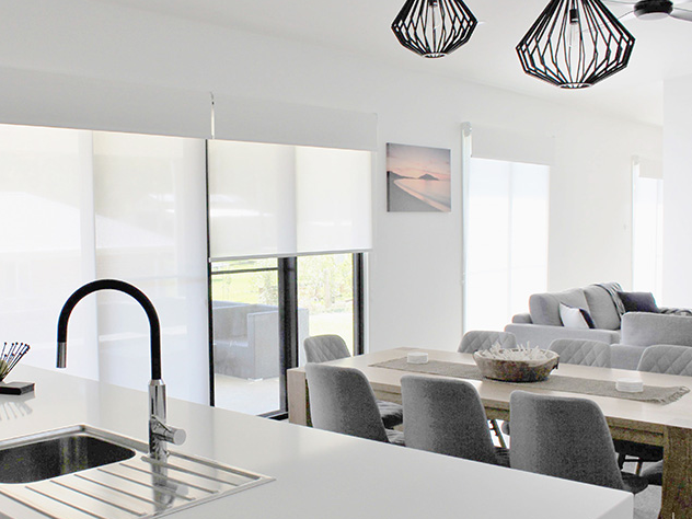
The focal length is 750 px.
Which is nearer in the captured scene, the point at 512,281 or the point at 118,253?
the point at 118,253

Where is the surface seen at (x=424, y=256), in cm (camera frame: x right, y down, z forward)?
(75, -3, 715)

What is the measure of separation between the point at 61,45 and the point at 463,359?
3.06 meters

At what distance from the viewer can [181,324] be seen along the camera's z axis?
5.19 meters

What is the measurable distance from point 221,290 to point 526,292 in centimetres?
431

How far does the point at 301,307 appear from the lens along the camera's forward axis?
241 inches

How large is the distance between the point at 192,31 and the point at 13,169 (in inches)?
64.5

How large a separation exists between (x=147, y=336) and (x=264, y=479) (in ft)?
11.5

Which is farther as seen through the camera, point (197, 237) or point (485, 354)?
point (197, 237)

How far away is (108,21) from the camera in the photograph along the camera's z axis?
473 centimetres

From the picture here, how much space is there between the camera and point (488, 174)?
804 centimetres

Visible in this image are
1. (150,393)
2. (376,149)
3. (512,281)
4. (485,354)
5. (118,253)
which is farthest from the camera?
(512,281)

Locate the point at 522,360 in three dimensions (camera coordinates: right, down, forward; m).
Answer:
(0.85, 0.49, 3.60)

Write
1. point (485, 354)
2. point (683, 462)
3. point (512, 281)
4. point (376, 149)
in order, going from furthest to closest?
point (512, 281) > point (376, 149) > point (485, 354) > point (683, 462)

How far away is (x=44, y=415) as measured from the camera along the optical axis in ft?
7.67

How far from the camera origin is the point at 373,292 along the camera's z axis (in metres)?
6.55

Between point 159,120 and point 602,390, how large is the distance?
10.4 feet

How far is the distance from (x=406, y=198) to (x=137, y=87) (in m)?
2.90

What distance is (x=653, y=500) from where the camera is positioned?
406cm

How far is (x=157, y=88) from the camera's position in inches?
192

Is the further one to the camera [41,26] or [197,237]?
[197,237]

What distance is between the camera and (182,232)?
5166 millimetres

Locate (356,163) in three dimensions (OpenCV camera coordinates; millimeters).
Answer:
(88, -820, 6414)
